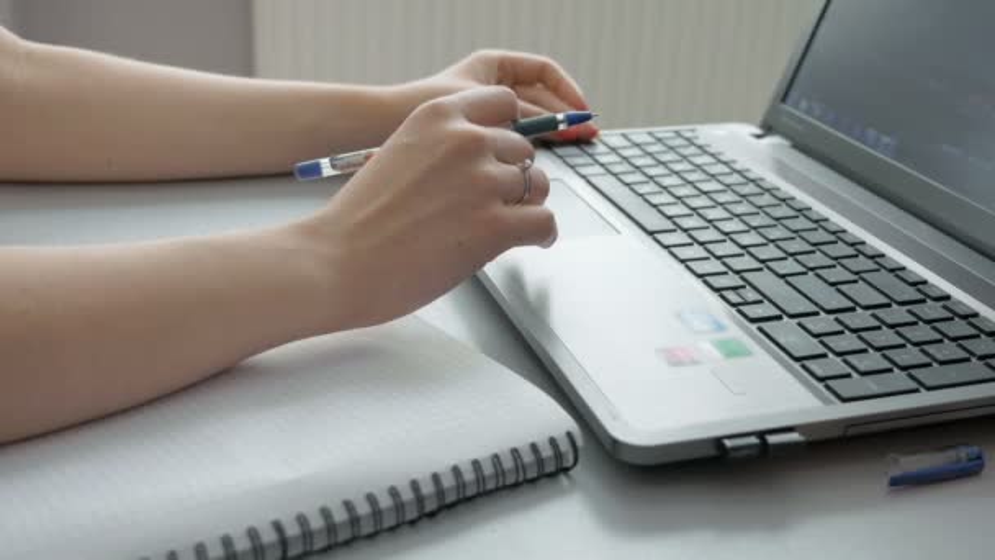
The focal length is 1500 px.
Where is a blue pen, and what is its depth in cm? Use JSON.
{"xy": [369, 154], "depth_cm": 66.0}
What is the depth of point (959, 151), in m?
0.668
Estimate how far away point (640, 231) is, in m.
0.659
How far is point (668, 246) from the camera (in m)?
0.642
